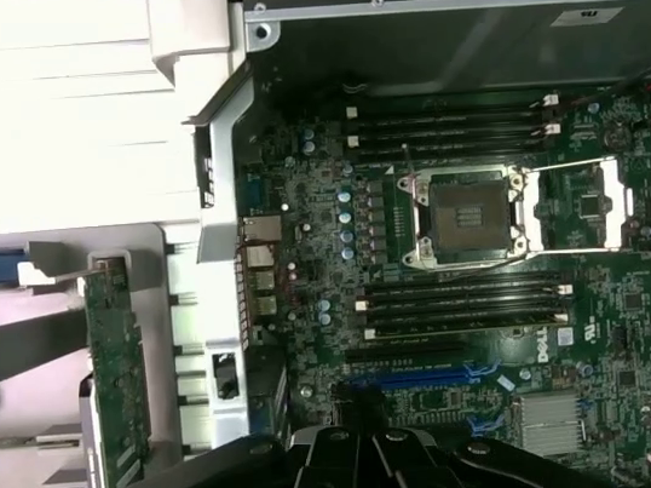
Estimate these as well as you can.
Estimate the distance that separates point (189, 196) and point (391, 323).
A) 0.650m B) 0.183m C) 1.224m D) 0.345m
B) 0.183m
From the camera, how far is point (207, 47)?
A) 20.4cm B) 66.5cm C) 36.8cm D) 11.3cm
A) 20.4cm
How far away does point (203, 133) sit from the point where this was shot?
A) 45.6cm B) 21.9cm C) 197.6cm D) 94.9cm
B) 21.9cm
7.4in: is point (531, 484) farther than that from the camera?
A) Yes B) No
B) No
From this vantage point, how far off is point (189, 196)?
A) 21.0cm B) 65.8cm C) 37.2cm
C) 37.2cm
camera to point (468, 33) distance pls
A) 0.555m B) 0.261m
B) 0.261m
